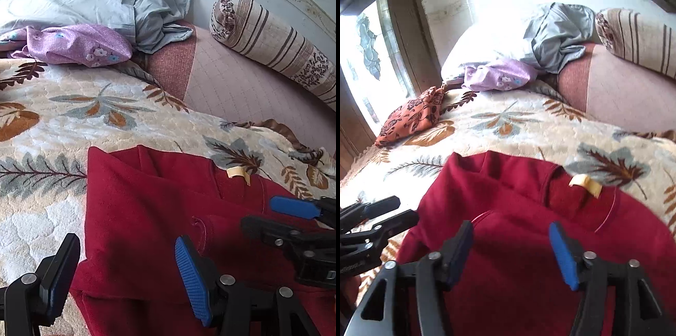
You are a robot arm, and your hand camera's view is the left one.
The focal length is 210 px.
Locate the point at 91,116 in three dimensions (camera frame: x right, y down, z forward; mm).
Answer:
(-119, -85, 313)

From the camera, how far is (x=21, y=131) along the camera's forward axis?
0.750 ft

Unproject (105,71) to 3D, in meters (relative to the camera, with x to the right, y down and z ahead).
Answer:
(-0.124, -0.210, 0.403)

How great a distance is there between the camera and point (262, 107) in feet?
1.711

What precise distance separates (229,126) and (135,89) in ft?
0.756

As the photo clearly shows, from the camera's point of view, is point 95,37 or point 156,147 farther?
point 95,37

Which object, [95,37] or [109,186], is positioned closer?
[109,186]

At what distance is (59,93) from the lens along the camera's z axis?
326 millimetres

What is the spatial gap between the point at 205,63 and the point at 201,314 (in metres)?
0.514

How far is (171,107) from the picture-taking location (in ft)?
1.412

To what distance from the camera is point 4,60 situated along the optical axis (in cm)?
32.3

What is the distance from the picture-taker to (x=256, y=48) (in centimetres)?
42.5

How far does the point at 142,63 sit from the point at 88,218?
0.457 m

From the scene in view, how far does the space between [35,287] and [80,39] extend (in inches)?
16.33

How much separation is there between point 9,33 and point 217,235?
1.882 ft

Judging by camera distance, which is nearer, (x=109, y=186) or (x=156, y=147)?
(x=109, y=186)

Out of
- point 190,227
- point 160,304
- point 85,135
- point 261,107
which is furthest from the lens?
point 261,107

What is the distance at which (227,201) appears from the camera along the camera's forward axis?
10.19 inches

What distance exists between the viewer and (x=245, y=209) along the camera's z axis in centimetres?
26.6

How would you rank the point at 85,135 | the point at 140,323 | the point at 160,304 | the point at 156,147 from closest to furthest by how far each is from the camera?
1. the point at 140,323
2. the point at 160,304
3. the point at 85,135
4. the point at 156,147

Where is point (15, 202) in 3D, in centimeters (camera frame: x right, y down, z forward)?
(-14.4, 3.1, 16.1)

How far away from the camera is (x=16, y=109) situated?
0.256 m

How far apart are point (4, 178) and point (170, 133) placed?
260 millimetres
